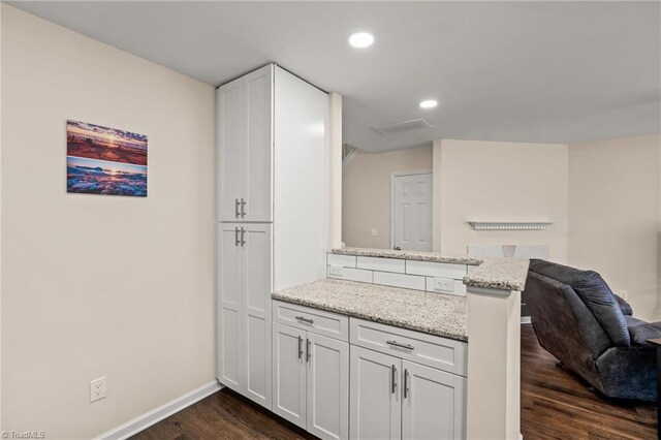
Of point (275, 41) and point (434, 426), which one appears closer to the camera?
point (434, 426)

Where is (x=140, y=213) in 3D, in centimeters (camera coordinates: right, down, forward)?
(-127, -5, 207)

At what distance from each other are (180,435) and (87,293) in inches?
42.1

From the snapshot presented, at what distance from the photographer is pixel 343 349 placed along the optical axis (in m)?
1.77

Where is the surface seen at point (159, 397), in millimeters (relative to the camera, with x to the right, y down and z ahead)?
(-1192, 1235, 2154)

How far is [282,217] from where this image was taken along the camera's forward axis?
2215 mm

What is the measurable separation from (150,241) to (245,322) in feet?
2.89

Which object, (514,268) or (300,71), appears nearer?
(514,268)

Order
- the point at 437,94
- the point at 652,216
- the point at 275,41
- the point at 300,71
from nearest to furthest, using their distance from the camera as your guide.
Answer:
the point at 275,41 → the point at 300,71 → the point at 437,94 → the point at 652,216

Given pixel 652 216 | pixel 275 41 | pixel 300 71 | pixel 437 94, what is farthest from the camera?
pixel 652 216

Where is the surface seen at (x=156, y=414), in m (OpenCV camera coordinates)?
(-1.19, 1.33, 2.11)

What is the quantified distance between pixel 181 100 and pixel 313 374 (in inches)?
84.1

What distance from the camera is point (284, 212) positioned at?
223 centimetres

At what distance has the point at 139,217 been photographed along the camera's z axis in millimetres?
2068

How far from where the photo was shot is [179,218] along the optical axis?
2285 mm

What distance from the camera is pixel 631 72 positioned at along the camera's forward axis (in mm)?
2260

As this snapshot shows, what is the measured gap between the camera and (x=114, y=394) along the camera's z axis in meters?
1.93

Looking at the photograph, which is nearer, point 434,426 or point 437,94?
point 434,426

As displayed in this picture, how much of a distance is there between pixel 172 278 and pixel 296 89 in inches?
65.8

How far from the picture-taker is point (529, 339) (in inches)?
148

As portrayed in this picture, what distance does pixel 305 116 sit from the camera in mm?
2412

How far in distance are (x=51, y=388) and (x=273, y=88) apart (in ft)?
7.23

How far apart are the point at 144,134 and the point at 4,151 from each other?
0.70 meters
